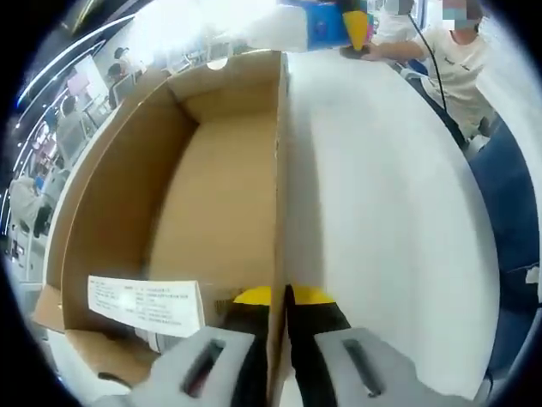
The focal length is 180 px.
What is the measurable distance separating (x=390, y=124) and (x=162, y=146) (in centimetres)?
29.9

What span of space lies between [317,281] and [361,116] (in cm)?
21.5

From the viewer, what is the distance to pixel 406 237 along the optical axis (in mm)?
125

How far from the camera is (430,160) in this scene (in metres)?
0.16

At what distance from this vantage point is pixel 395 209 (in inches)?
5.45

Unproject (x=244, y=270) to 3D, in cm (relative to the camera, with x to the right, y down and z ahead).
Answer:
(-2.0, 5.1, 13.2)

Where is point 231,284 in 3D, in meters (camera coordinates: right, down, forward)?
(-0.031, 0.062, 0.128)

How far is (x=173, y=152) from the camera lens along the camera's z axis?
0.667ft

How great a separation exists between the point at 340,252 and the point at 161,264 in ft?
0.53

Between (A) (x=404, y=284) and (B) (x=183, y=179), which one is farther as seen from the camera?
(B) (x=183, y=179)

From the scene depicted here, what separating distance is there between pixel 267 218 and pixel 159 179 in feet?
0.45

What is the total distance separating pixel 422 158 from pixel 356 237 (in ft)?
0.47

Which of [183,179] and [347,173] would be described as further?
[183,179]

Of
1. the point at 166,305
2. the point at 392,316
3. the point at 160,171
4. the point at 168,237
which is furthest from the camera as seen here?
the point at 160,171

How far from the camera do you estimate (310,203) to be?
156 millimetres

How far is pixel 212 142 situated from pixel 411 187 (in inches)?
9.24

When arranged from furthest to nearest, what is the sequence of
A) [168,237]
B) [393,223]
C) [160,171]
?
[160,171] → [168,237] → [393,223]

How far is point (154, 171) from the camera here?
174 mm

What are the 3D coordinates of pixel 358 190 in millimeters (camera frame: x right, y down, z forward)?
(81, -13, 154)

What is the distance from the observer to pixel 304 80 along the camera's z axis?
276 millimetres

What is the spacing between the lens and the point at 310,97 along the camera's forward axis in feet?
0.79

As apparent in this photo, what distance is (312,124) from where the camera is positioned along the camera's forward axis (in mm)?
206

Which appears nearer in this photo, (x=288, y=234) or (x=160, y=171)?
(x=288, y=234)
